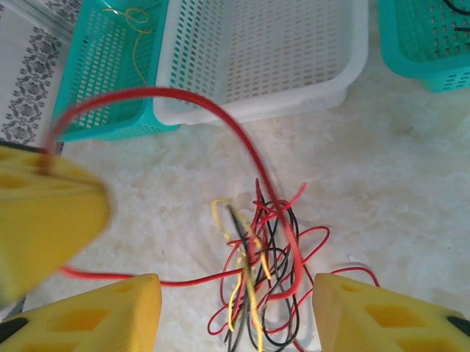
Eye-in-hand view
Left or right of the gripper: the teal basket @ x=423, y=49? -> Right
Is the closest approach of the TCP's axis to the white basket @ x=265, y=58 within 4 centimeters? (yes/no) -> No
What vertical offset, in the gripper frame, lies between the teal basket @ x=423, y=49 and the gripper's approach axis? (in centimetres) -> Up 6.4 centimeters
